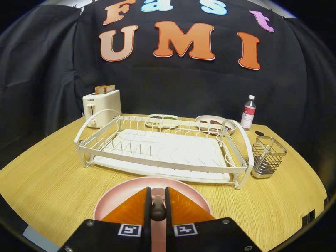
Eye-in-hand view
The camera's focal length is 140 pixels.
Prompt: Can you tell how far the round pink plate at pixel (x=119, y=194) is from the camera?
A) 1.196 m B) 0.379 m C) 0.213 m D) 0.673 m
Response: C) 0.213 m

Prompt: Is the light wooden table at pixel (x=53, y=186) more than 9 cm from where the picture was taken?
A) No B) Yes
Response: B) Yes

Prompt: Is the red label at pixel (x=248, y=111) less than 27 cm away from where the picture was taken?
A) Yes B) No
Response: B) No

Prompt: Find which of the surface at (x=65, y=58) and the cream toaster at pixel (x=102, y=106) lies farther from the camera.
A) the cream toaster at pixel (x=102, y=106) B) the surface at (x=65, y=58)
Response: B) the surface at (x=65, y=58)

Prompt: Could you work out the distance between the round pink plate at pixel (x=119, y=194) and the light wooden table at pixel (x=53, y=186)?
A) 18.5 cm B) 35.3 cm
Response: A) 18.5 cm

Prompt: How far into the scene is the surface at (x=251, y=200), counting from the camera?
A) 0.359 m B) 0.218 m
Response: B) 0.218 m

